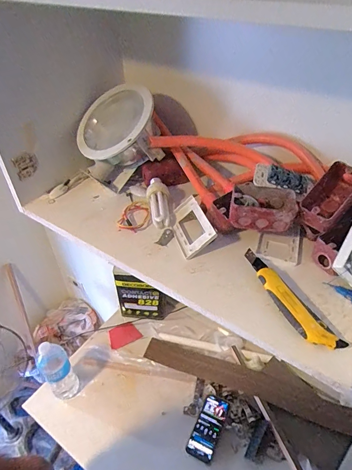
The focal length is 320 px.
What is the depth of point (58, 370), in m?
0.880
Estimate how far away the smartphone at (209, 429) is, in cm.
88.6
